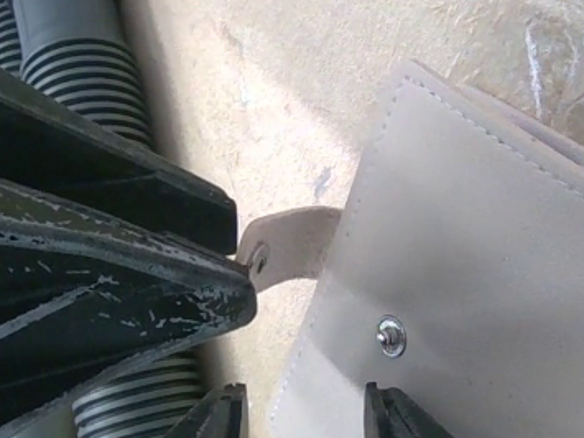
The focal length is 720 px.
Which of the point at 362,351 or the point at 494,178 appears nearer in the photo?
the point at 494,178

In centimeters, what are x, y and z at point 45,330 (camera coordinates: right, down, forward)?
(-4.5, 2.0, 13.1)

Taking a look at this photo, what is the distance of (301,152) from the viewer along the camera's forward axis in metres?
0.216

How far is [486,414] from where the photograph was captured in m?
0.133

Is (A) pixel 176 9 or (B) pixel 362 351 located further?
(A) pixel 176 9

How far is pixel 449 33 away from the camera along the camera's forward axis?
169 mm

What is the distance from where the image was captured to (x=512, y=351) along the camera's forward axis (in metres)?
0.127

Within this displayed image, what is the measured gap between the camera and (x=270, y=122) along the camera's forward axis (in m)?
0.229

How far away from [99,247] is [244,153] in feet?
0.403

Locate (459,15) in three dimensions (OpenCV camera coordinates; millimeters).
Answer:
(39, -47, 166)

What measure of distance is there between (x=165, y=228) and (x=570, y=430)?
93 millimetres

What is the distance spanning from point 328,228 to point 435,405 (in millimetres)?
55

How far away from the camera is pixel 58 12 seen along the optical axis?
285 mm

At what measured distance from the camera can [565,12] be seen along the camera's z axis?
14.4 centimetres

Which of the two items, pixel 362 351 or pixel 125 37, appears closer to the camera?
pixel 362 351

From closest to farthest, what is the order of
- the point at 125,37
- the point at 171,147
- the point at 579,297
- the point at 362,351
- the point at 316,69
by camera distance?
the point at 579,297
the point at 362,351
the point at 316,69
the point at 171,147
the point at 125,37

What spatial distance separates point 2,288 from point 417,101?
83 mm

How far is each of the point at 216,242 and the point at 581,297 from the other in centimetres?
8.4

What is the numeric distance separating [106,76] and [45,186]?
0.142 meters

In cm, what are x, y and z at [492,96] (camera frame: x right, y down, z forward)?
(4.4, -2.7, 15.7)

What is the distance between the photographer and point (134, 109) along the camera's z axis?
0.281 meters

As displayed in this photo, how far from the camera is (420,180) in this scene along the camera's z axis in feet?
0.457

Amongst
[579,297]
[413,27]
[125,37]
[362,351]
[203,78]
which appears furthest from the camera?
[125,37]
